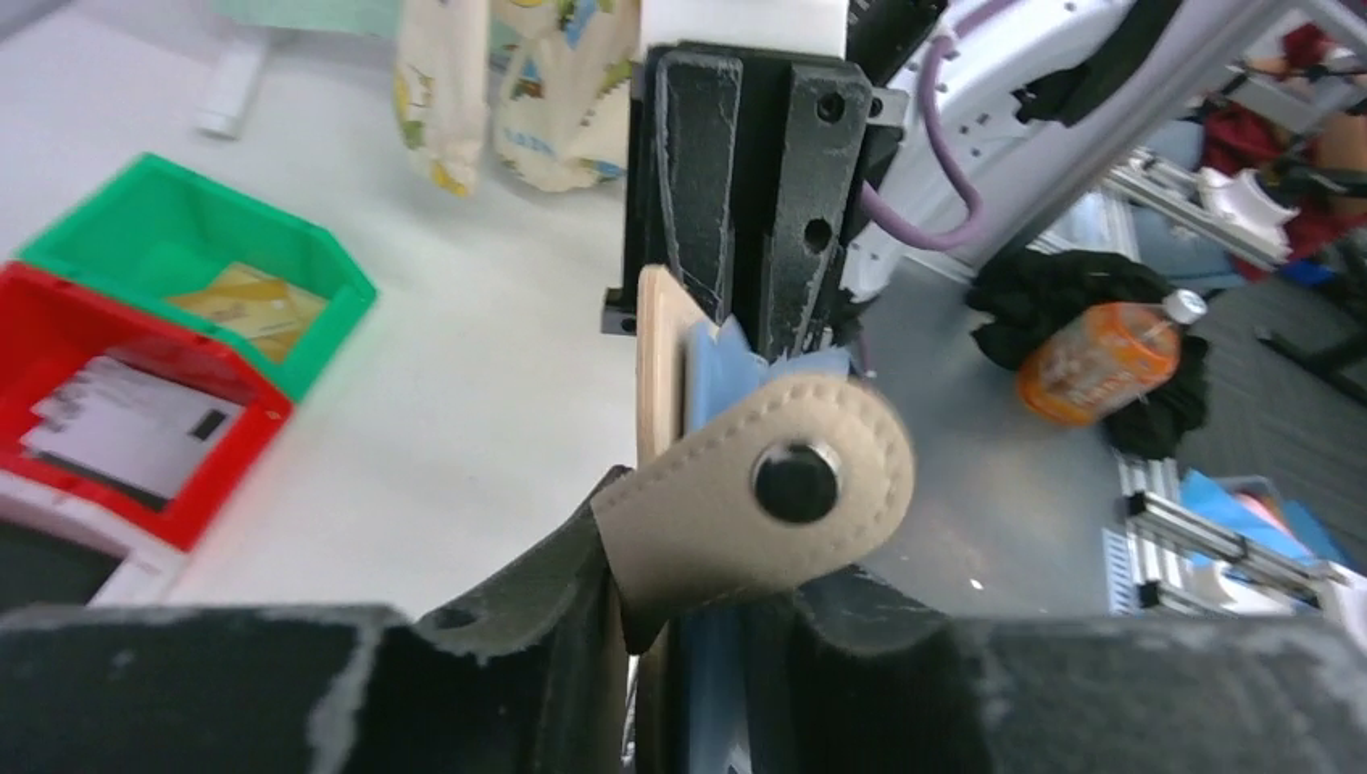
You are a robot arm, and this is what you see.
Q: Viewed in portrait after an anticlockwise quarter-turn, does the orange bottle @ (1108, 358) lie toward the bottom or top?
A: Top
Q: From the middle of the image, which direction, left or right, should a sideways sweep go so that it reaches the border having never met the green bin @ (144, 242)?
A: Right
